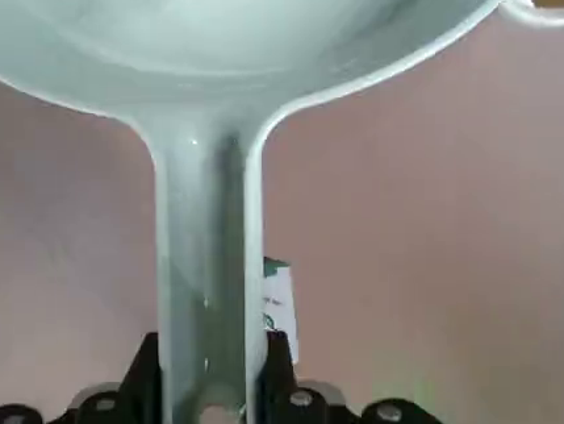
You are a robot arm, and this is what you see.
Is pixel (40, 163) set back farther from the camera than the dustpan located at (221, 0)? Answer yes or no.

yes

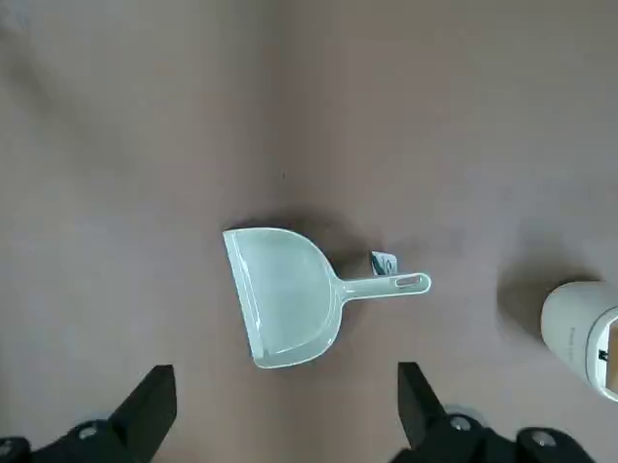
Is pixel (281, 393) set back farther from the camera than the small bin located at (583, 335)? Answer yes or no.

yes

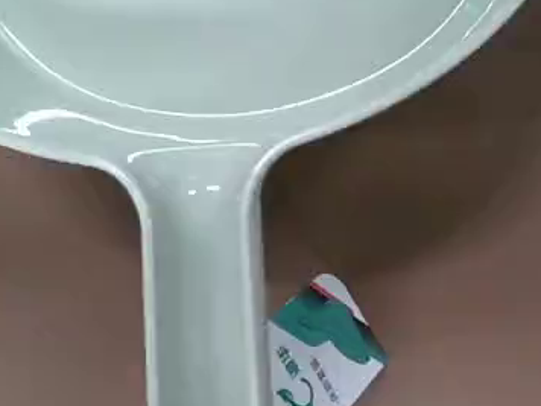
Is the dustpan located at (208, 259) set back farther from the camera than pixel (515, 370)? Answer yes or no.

no

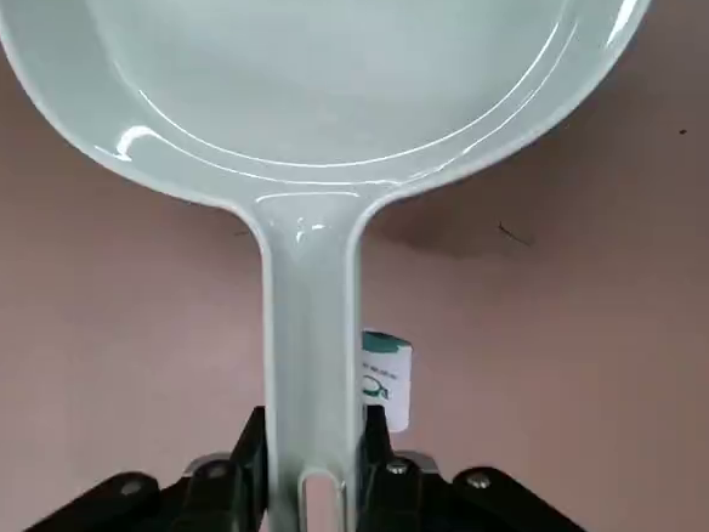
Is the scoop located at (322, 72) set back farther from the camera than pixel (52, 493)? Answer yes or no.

no

